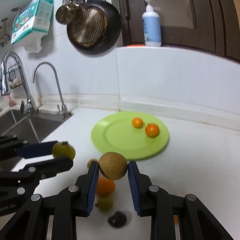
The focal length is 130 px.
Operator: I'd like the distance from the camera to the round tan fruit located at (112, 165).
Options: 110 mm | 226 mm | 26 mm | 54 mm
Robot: 110 mm
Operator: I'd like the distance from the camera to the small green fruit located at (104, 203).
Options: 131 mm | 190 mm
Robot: 190 mm
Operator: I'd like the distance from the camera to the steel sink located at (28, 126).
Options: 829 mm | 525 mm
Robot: 525 mm
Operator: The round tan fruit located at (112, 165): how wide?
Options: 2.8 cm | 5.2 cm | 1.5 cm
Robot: 2.8 cm
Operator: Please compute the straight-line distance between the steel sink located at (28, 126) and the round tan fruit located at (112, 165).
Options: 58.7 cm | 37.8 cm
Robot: 58.7 cm
